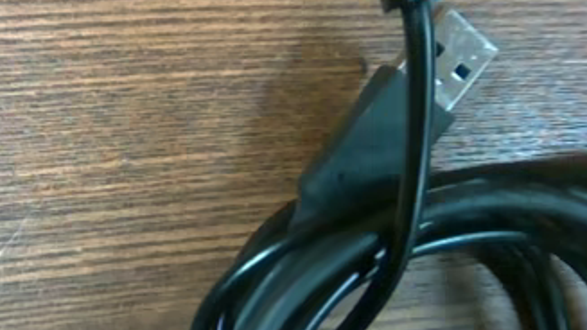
What's the depth of point <103, 121> in this frame? The picture puts point <103, 121> at a depth of 102 mm.
What's the depth of point <87, 142> in this frame? The picture puts point <87, 142> at a depth of 101 mm.
What's the depth of point <146, 259> in this frame? The picture puts point <146, 259> at a depth of 103 mm.
What's the depth of point <535, 42> in this frame? The picture puts point <535, 42> at a depth of 126 mm.
